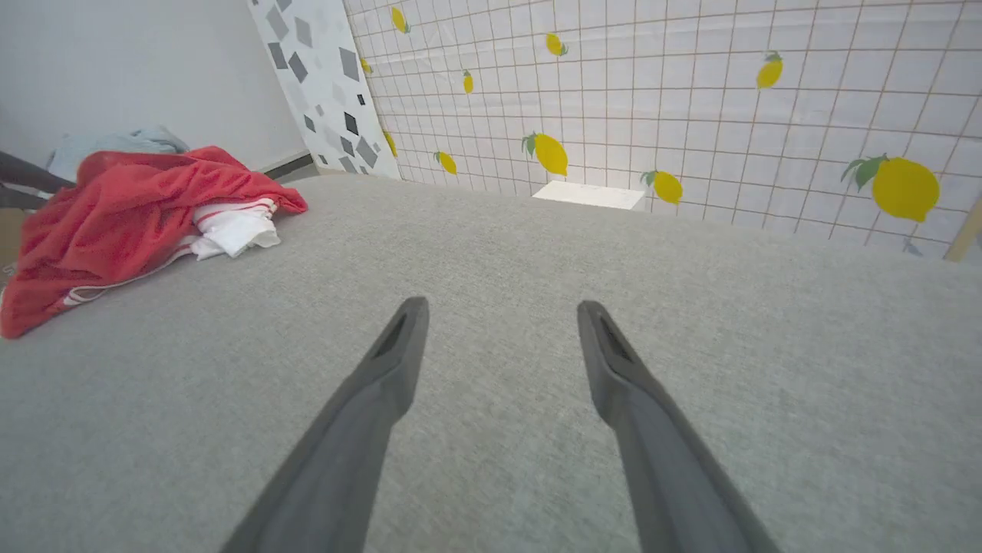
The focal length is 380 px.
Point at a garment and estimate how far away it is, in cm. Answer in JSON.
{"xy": [116, 207], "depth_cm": 26.3}
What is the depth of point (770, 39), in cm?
51.9
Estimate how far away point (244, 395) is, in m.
0.17
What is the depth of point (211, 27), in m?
1.46
